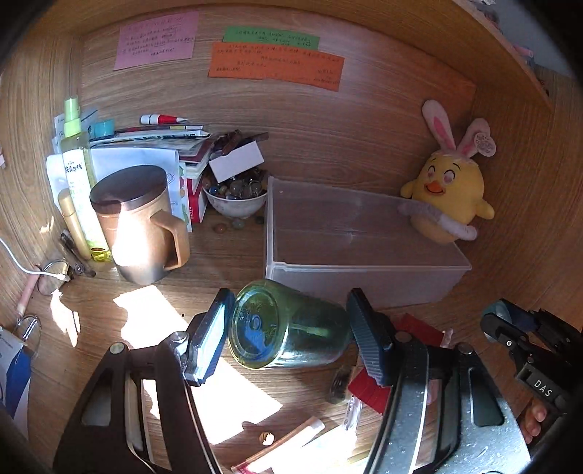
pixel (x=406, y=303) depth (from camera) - 0.249 m.
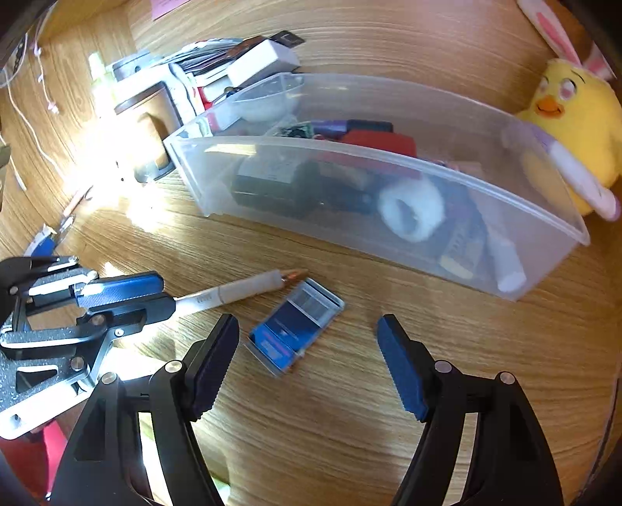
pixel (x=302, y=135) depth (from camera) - 0.215 m.
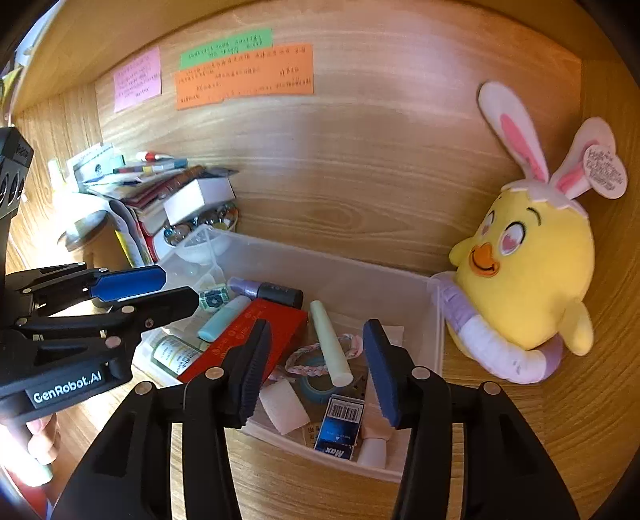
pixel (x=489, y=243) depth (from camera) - 0.173 m.
